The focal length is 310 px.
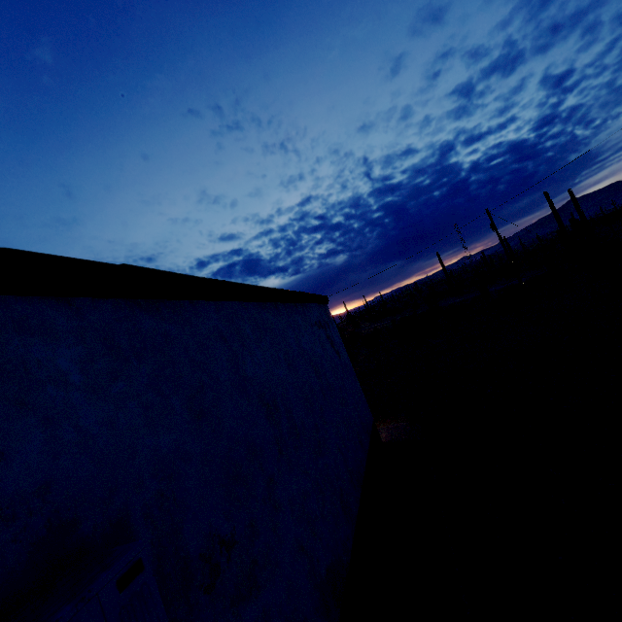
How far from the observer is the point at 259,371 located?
4.18 m

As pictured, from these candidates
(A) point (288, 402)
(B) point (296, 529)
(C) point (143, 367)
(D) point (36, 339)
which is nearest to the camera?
(D) point (36, 339)

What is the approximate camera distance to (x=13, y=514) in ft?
4.72

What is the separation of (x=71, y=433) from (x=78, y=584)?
764mm

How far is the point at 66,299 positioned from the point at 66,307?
0.19 ft

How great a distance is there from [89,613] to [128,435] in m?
1.02

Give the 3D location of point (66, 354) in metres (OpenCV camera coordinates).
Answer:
(-1.52, 0.27, 1.94)

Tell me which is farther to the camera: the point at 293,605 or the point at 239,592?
the point at 293,605

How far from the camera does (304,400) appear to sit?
17.2 feet

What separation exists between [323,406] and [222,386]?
312 cm

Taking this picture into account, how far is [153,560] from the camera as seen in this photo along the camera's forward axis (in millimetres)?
1938

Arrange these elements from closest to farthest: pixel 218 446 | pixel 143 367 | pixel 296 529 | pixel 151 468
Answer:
1. pixel 151 468
2. pixel 143 367
3. pixel 218 446
4. pixel 296 529

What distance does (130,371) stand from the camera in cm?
232

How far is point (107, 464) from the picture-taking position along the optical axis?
191 cm

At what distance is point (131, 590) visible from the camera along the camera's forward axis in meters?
1.38

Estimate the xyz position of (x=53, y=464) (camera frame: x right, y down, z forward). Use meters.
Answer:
(-1.37, 0.82, 1.66)

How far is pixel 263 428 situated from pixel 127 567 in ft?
7.70

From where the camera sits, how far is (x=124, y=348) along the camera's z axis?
2.35m

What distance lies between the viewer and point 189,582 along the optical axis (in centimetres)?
210

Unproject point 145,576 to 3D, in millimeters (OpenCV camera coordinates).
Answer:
(-774, 1242, 1453)

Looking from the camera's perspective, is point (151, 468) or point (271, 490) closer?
point (151, 468)

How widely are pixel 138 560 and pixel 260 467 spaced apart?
1.99m
